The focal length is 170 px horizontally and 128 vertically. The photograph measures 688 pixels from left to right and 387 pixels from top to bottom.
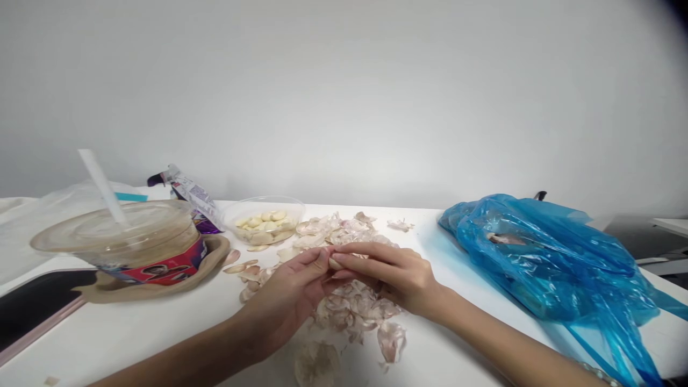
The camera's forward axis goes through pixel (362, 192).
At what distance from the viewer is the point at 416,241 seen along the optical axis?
36.5cm

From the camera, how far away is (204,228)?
0.310 m

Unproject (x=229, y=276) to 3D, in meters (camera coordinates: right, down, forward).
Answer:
(-0.186, 0.156, 0.238)

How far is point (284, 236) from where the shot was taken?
0.307 meters

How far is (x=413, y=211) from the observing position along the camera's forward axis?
1.631 feet

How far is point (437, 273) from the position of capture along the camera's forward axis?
295mm

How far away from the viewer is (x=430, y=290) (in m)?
0.148

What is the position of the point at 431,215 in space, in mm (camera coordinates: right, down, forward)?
(196, 88, 482)

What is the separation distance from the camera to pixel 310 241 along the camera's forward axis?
0.300 metres

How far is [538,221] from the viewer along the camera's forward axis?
306 millimetres

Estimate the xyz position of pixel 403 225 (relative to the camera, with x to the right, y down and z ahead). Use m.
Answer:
(0.097, 0.104, 0.408)

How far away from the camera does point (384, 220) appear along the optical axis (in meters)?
0.427
